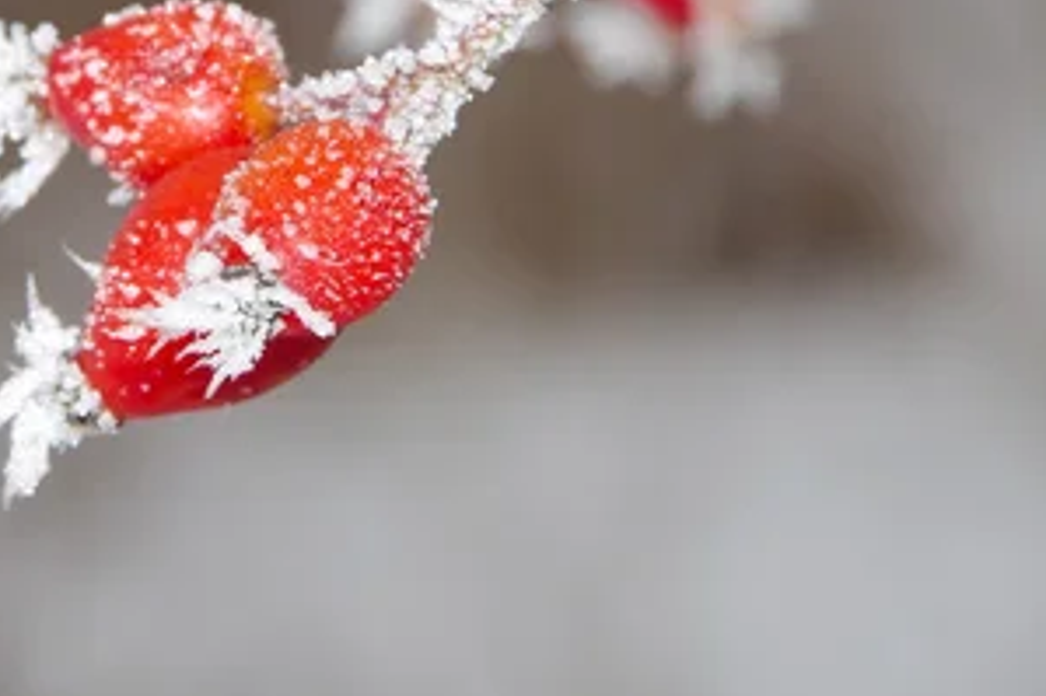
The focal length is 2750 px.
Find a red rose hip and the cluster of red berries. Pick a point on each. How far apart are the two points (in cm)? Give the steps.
Red rose hip: pixel (166, 85), depth ≈ 16.0 cm
Cluster of red berries: pixel (225, 211), depth ≈ 15.4 cm
Gap in the image plane ≈ 0.8 cm
Depth gap = 16.0 − 15.4 = 0.6 cm
Distance = √(gap in the image plane² + depth gap²) = √(0.8² + 0.6²) = 1.0 cm
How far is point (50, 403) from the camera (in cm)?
15.6
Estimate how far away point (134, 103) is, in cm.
16.0
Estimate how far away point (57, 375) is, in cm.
15.6
